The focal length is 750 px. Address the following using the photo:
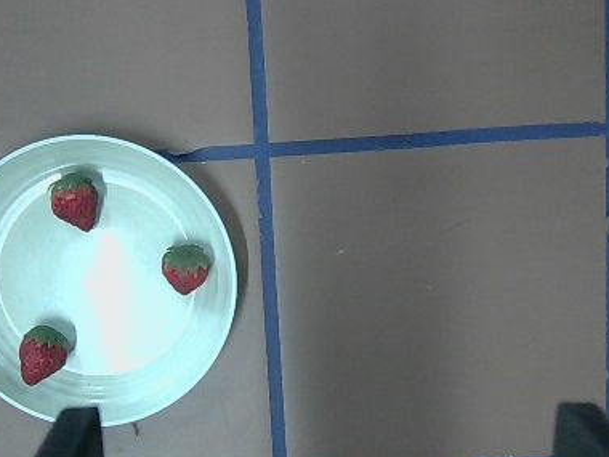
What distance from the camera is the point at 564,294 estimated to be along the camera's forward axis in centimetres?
53.0

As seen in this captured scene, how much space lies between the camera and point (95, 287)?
515mm

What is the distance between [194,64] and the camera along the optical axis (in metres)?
0.51

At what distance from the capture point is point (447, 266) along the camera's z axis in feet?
1.72

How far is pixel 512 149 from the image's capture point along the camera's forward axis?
0.52 m

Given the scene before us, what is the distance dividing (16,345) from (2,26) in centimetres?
21.8

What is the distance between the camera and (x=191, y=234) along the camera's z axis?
50.9 centimetres

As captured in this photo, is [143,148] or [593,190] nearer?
[143,148]

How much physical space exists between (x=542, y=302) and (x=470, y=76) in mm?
164

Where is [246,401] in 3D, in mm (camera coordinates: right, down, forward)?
(-42, 123, 531)

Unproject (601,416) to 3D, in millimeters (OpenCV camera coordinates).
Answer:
(50, 32, 129)

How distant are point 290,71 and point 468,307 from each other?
0.670ft

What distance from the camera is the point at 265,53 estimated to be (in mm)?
506

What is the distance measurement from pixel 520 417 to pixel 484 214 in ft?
0.49

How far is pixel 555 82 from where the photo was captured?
20.24 inches

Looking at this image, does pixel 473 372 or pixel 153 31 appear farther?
pixel 473 372

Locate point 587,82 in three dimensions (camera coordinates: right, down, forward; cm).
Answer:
(19.0, -9.8, 51.5)

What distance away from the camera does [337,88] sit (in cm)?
51.0

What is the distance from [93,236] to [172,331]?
8.5 cm

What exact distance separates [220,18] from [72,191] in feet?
0.50
